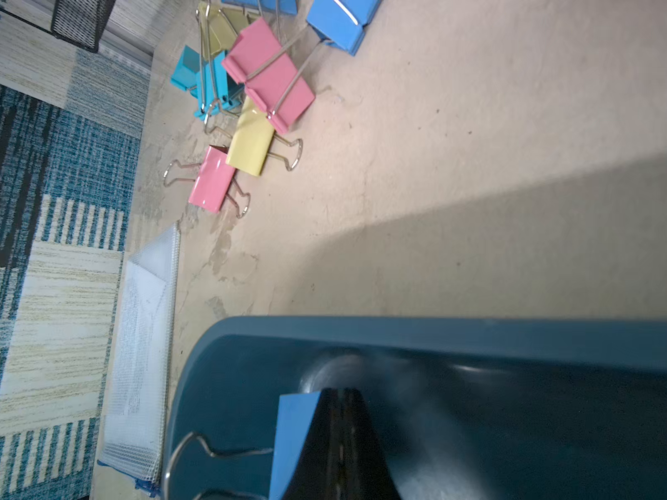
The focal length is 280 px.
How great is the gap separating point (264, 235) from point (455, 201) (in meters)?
0.14

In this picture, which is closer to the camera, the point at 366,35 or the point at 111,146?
the point at 366,35

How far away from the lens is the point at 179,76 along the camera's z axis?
24.3cm

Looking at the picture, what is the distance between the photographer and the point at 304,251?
178 mm

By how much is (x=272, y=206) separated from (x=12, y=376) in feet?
1.64

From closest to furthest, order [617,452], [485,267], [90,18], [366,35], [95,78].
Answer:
1. [617,452]
2. [485,267]
3. [366,35]
4. [90,18]
5. [95,78]

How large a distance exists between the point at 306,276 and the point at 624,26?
164 millimetres

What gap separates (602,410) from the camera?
7.8 centimetres

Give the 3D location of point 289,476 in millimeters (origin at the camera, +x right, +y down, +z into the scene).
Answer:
(-14, 67, 90)

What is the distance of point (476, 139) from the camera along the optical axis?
0.381ft

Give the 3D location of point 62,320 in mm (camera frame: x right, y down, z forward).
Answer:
(-427, 104, 453)

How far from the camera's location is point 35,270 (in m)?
0.44

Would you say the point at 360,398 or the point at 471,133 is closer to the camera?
the point at 360,398

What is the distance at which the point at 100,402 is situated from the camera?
18.83 inches

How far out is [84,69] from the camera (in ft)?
1.66

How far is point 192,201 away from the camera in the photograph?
24.9 cm

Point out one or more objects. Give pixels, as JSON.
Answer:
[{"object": "clip", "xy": [292, 432]}, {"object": "box", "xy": [465, 334]}]

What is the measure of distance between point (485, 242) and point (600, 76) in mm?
62
